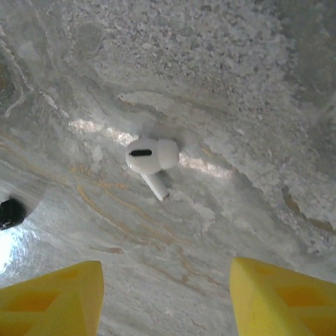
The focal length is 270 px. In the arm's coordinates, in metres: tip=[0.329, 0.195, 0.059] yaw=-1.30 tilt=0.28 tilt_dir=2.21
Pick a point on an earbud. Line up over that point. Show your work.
Earbud: at (152, 155)
Where the gripper would land: (190, 192)
Offset right in the picture ~ -0.015 m
Offset up in the picture ~ 0.025 m
Picture right, in the arm's axes = (cos(yaw), sin(yaw)) = (cos(-1.30), sin(-1.30)) = (0.267, -0.964)
Picture up, in the arm's axes = (-sin(yaw), cos(yaw)) = (0.964, 0.267)
Move = offset right * picture right + offset up * picture up = -0.015 * (0.267, -0.964) + 0.025 * (0.964, 0.267) = (0.020, 0.021) m
New position = tip + move = (0.329, 0.195) + (0.020, 0.021) = (0.349, 0.216) m
Distance to move = sqrt(0.020**2 + 0.021**2) = 0.029 m
Lined up before moving (within 0.02 m)? 0.029 >= 0.02, so no
